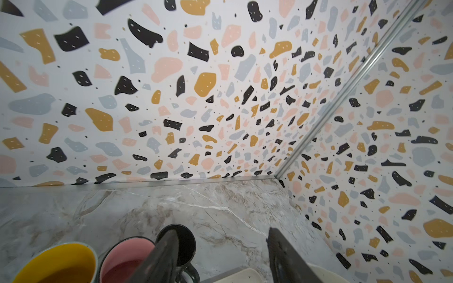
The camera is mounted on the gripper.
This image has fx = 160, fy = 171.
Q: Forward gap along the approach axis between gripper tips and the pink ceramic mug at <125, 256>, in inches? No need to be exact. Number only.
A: 4
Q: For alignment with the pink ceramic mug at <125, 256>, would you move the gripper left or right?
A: left
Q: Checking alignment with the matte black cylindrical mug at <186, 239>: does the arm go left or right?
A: left
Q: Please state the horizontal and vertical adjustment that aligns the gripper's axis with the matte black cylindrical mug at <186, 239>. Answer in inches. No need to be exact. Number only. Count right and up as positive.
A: (-3, -9)
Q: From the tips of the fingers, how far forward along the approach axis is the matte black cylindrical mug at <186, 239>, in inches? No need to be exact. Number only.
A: 7
